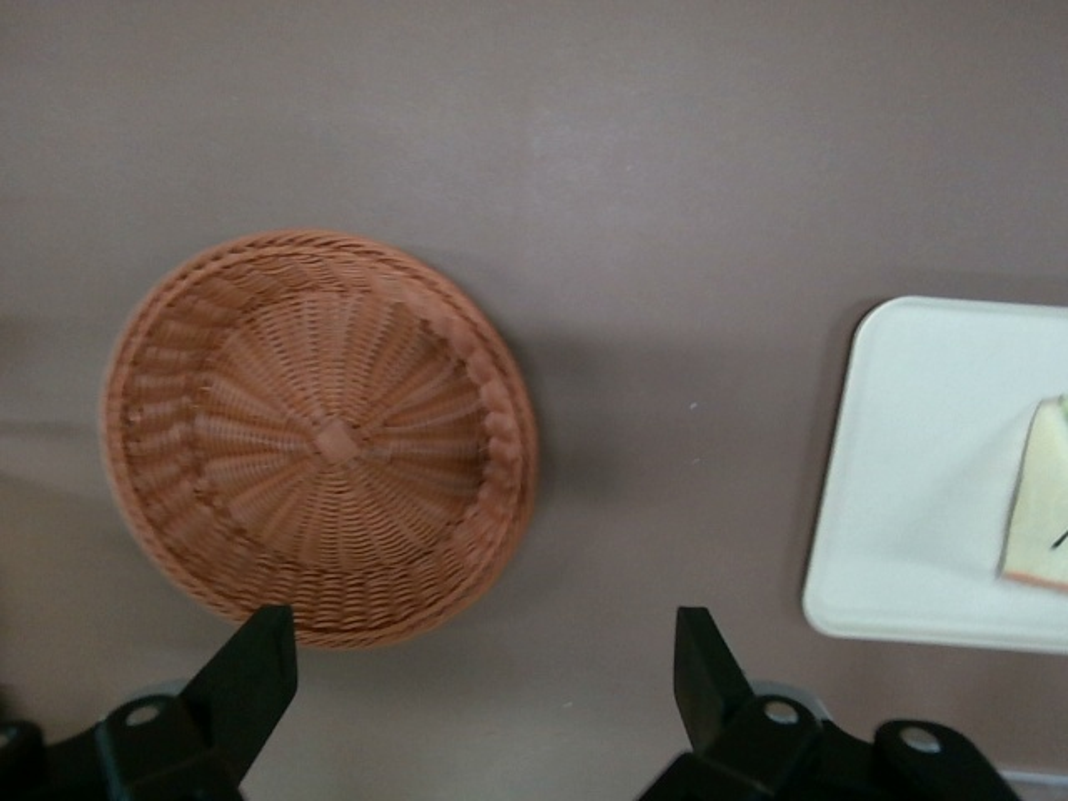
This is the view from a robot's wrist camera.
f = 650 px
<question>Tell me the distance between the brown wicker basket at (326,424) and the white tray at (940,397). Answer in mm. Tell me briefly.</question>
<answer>Close to 448 mm.</answer>
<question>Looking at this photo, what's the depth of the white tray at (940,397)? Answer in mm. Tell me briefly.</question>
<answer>Roughly 466 mm.</answer>
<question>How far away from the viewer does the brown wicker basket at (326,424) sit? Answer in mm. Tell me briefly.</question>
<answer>475 mm or so.</answer>
